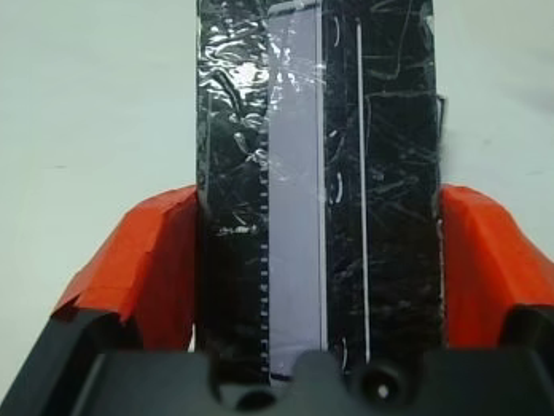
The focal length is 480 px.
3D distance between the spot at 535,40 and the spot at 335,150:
35.4 centimeters.
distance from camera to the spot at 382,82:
11.9 centimeters.
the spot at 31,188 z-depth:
20.3 centimeters.
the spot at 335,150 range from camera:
11.8 centimeters.
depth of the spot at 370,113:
11.8 centimeters.
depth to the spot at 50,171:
21.1 centimeters.
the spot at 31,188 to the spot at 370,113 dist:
14.9 centimeters.
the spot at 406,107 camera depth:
11.7 centimeters.
